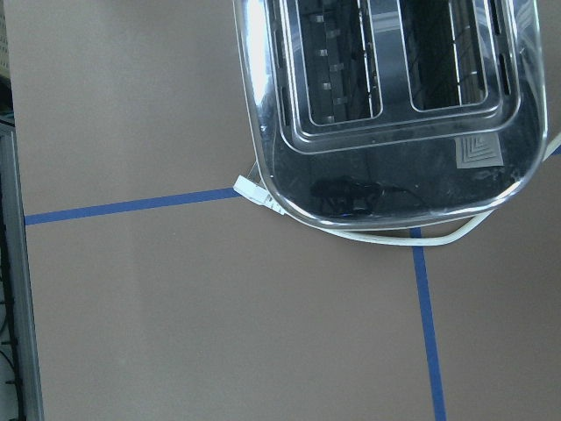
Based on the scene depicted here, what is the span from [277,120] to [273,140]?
1.1cm

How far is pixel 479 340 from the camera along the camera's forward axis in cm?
38.2

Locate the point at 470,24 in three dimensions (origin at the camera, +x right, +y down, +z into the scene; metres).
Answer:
(0.103, -0.102, 0.219)

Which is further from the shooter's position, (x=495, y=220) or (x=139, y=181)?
(x=139, y=181)

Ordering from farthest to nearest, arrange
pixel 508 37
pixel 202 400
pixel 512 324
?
pixel 202 400 > pixel 512 324 > pixel 508 37

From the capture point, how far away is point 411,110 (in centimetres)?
21.4

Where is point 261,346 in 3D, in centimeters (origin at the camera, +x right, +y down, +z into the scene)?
(-1.9, 13.4, 40.8)

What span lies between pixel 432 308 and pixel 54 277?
393mm

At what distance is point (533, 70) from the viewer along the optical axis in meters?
0.208

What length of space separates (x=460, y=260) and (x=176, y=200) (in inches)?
11.32

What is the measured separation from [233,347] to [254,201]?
150 millimetres

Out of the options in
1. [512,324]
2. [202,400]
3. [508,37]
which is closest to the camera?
[508,37]

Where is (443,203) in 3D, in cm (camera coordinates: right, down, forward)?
(8.4, -0.5, 21.1)

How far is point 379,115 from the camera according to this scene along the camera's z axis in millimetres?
216

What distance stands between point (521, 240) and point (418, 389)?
6.74 inches

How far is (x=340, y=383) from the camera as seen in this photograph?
397mm

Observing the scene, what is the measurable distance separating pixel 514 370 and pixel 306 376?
0.195 m

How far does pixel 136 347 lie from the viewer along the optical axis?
0.425 metres

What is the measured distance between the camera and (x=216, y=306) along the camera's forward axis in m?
0.415

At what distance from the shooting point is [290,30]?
226 mm

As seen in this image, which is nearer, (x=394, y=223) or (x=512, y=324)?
(x=394, y=223)

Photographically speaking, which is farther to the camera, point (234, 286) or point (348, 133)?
point (234, 286)

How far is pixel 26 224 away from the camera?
0.445m
